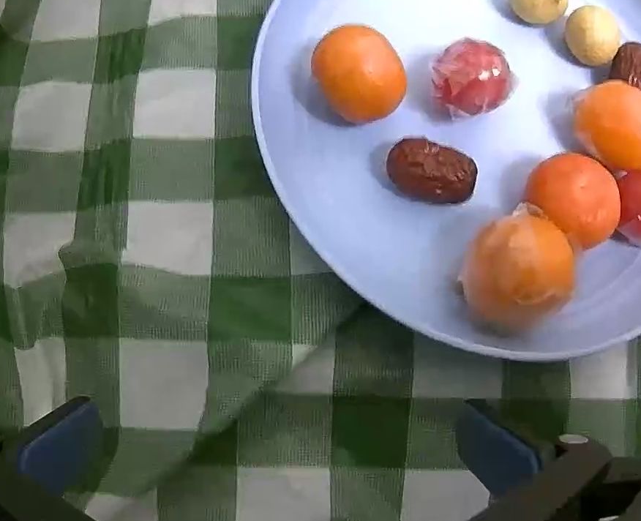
What depth would a depth sensor at the camera report for point (x=518, y=331)?
Roughly 18.0cm.
At what distance from the camera does point (x=107, y=264) appear?
Roughly 19.1cm.
So how far away from us is point (x=465, y=325) in this picture?
Roughly 18.4cm.
need distance point (x=411, y=485) to point (x=555, y=283)
Roughly 8.7cm.
In this picture, how far from the camera is point (x=555, y=283)?
Roughly 16.5cm.
Which sits in front relative to the camera, point (x=218, y=69) or point (x=53, y=342)?
Point (x=53, y=342).
